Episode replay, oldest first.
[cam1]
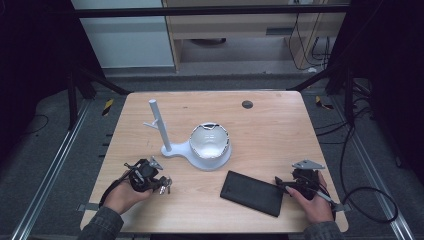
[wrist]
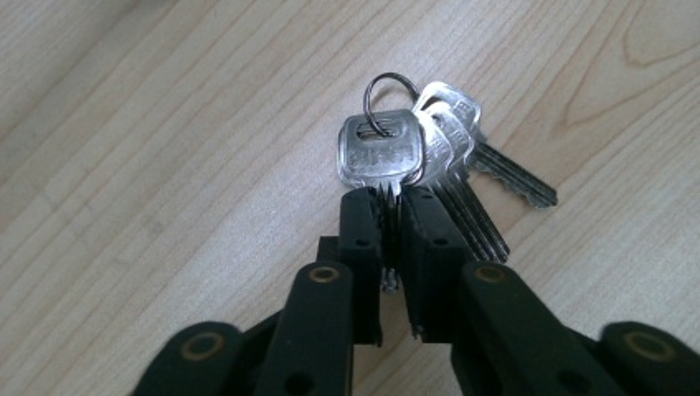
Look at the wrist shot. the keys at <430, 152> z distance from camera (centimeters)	9.4
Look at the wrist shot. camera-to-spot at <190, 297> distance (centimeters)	11.5
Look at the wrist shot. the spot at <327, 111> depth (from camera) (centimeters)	11.5
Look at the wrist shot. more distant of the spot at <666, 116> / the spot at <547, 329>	spot at <666, 116>
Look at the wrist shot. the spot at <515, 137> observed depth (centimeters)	11.1
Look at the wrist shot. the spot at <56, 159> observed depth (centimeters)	11.9
